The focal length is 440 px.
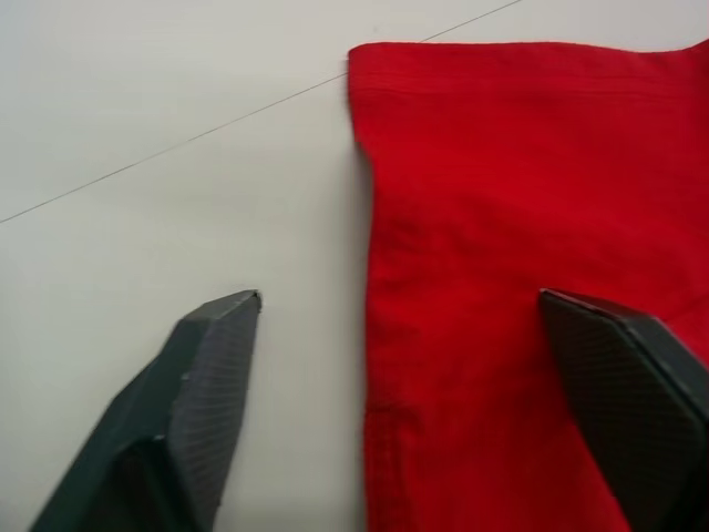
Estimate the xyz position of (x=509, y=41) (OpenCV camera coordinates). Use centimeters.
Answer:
(5.0, -7.3, 14.1)

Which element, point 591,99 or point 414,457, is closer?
point 414,457

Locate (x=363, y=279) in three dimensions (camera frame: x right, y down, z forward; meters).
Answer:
(0.002, 0.003, 0.102)

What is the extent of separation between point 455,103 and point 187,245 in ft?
0.272

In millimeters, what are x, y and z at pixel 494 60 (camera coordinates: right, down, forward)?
(43, -63, 134)

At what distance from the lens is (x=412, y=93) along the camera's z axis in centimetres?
12.7

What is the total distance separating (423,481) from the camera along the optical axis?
8.0 centimetres

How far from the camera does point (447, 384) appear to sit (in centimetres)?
8.6

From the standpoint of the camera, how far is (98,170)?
0.124 metres

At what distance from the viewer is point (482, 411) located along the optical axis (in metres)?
0.085

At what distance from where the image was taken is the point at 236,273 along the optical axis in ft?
0.348

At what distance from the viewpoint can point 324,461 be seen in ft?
0.282

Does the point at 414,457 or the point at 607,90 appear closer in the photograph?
the point at 414,457

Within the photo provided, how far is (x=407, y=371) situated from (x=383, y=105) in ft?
0.261

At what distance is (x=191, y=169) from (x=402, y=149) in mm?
59

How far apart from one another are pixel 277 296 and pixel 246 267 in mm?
11

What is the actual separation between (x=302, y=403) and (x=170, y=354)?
0.112 feet

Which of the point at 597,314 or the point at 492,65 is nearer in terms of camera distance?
the point at 597,314

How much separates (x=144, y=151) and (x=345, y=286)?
0.245 feet

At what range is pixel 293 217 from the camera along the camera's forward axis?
4.42 inches

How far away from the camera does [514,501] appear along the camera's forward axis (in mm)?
79
